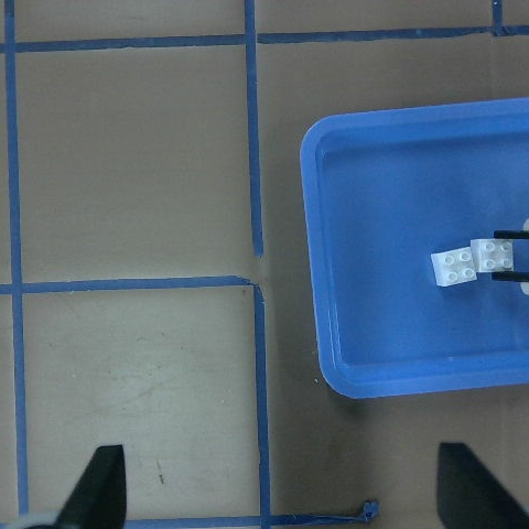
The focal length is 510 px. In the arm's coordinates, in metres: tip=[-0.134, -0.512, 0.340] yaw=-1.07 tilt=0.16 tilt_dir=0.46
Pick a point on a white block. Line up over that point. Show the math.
White block: at (453, 265)
Going straight down, the gripper lands at: (258, 339)
Offset right in the image ≈ 0.188 m
Offset up in the image ≈ 0.070 m
Image right, in the arm's axes = (cos(yaw), sin(yaw)) = (cos(-1.07), sin(-1.07)) = (0.480, -0.877)
Image up, in the arm's axes = (-sin(yaw), cos(yaw)) = (0.877, 0.480)
Move = offset right * image right + offset up * image up = 0.188 * (0.480, -0.877) + 0.070 * (0.877, 0.480) = (0.152, -0.131) m
Target = tip + move = (-0.134, -0.512) + (0.152, -0.131) = (0.018, -0.643) m
Length of the move = sqrt(0.152^2 + (-0.131)^2) = 0.201 m
Lined up before the move (within 0.02 m)? 0.201 >= 0.02, so no
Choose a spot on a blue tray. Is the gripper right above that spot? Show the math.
Blue tray: at (407, 184)
Going straight down, the gripper lands at: (258, 339)
Offset right in the image ≈ 0.152 m
Offset up in the image ≈ 0.152 m
Image right, in the arm's axes = (cos(yaw), sin(yaw)) = (cos(-1.07), sin(-1.07)) = (0.480, -0.877)
Image up, in the arm's axes = (-sin(yaw), cos(yaw)) = (0.877, 0.480)
Move = offset right * image right + offset up * image up = 0.152 * (0.480, -0.877) + 0.152 * (0.877, 0.480) = (0.206, -0.060) m
Target = tip + move = (-0.134, -0.512) + (0.206, -0.060) = (0.072, -0.572) m
Length of the move = sqrt(0.206^2 + (-0.060)^2) = 0.215 m
Lined up (within 0.02 m)? 0.215 >= 0.02, so no
